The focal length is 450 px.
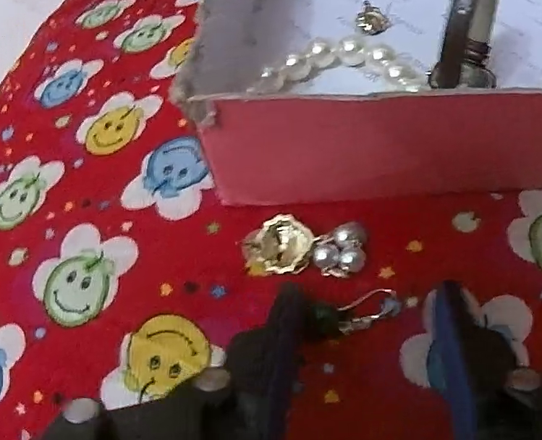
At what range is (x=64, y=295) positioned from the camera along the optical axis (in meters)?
0.139

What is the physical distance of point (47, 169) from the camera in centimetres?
17.6

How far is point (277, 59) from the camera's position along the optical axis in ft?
0.623

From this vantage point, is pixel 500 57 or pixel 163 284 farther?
pixel 500 57

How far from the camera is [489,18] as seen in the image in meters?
0.147

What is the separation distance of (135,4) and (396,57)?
0.181 m

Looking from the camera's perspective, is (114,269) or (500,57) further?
(500,57)

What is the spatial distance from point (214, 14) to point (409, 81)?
7.8 centimetres

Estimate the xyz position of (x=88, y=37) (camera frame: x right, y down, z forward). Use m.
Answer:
(-0.116, -0.105, 0.238)

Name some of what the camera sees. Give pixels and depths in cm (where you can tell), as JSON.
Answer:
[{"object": "pink cardboard box", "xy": [490, 150], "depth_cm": 11.7}, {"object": "green-bead earring", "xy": [367, 310], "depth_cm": 12.3}, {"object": "gold brooch", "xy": [276, 244], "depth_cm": 13.8}, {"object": "brown strap", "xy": [464, 27], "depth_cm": 11.5}, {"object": "pearl string", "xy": [335, 56]}]

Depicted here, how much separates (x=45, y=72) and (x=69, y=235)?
12.6 centimetres

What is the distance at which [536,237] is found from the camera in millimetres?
124

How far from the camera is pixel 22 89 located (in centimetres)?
21.8

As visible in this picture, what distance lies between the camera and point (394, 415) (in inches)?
4.18

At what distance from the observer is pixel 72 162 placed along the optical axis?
0.176m

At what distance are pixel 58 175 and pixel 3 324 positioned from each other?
6.6 centimetres

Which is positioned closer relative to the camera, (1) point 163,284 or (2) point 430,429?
(2) point 430,429

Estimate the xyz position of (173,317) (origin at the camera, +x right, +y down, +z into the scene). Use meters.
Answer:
(-0.030, 0.029, 0.131)
